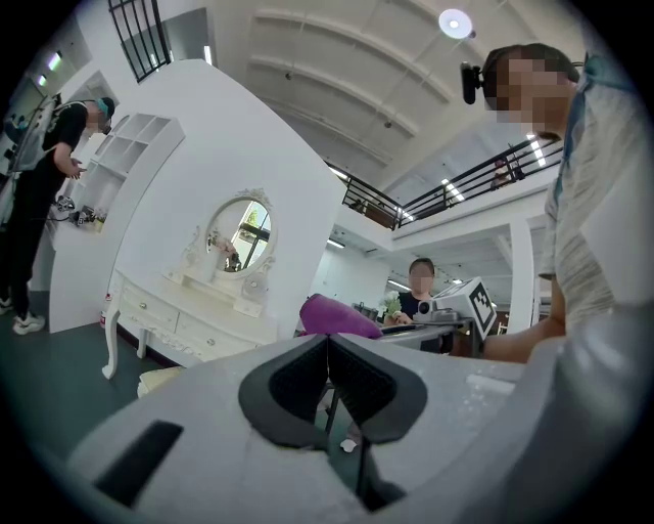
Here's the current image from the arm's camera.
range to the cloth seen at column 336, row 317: 14.3 cm
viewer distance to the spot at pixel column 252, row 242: 107.4 cm
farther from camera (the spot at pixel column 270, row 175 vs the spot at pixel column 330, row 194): The spot at pixel column 330, row 194
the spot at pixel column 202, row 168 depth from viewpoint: 95.5 cm
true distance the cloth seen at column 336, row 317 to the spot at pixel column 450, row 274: 508.4 cm
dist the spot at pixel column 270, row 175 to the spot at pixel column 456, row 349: 138.8 cm
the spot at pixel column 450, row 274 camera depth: 376.3 cm
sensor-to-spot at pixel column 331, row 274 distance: 405.8 cm
